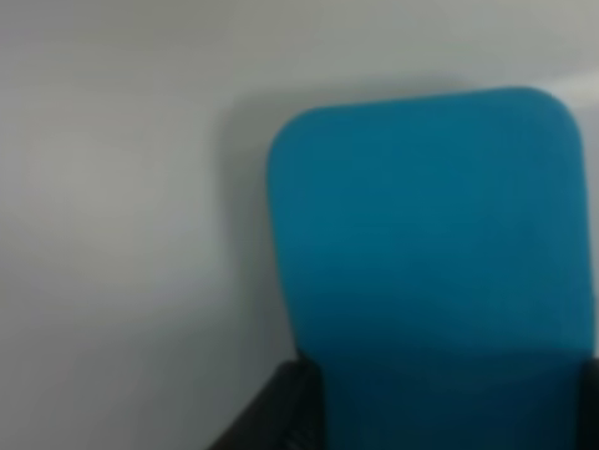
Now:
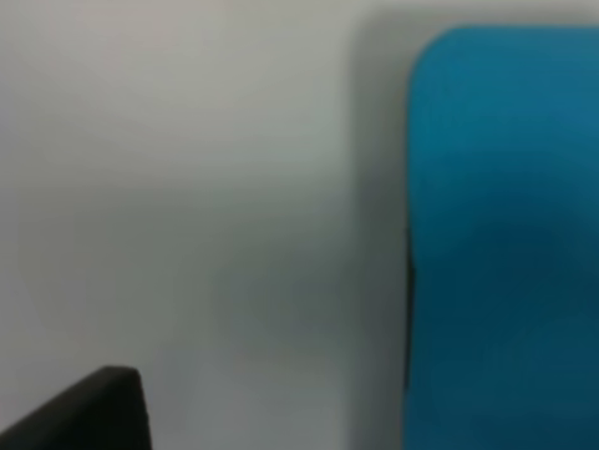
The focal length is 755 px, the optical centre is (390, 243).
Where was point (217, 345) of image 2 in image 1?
out of view
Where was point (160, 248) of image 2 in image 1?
out of view
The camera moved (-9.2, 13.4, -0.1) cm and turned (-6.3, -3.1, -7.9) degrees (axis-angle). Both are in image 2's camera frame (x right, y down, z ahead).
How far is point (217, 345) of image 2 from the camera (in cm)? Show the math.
In image 1: out of view, so can't triangulate
Estimated depth ≈ 13.7 cm
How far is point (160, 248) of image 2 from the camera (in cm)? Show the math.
In image 1: out of view, so can't triangulate
Estimated depth ≈ 13.5 cm
